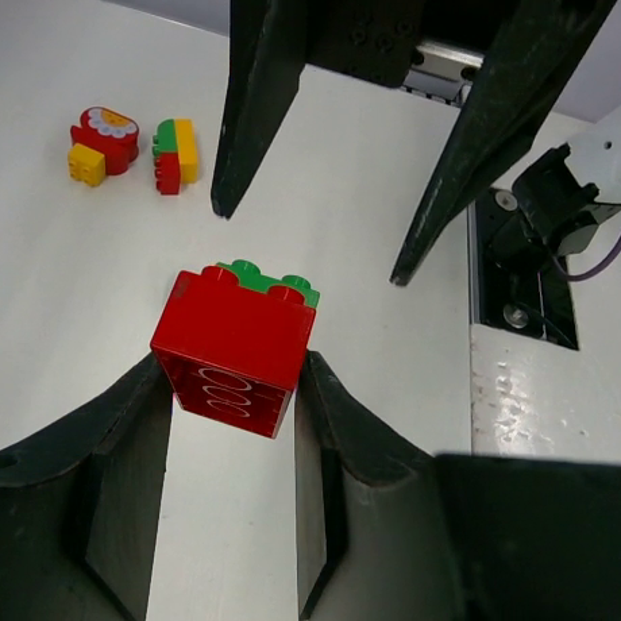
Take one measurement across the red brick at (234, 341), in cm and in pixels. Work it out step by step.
Actual size ≈ 3.1 cm
Opposite edges: (160, 317), (301, 364)
Size in the image = √((301 - 160)² + (364 - 317)²) = 149 px
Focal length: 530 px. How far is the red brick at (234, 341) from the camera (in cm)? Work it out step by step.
Depth = focal length × actual size / size in the image = 530 × 3.1 / 149 = 11.0 cm
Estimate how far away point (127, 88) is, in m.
0.62
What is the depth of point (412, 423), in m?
0.49
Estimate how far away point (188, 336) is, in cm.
10.8
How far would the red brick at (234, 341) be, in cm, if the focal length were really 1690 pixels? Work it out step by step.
Depth = focal length × actual size / size in the image = 1690 × 3.1 / 149 = 35.2 cm
